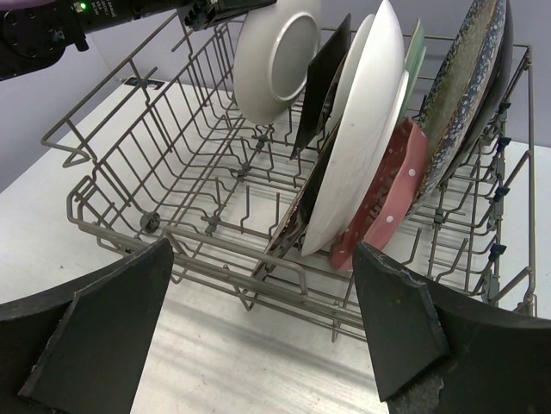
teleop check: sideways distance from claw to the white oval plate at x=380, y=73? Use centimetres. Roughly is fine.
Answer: 7 cm right, more or less.
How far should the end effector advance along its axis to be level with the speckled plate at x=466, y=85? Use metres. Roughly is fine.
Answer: That'd be 0.16 m.
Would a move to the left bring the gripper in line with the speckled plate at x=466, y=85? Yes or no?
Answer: no
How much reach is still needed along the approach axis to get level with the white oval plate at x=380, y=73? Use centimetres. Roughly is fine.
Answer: Approximately 12 cm.
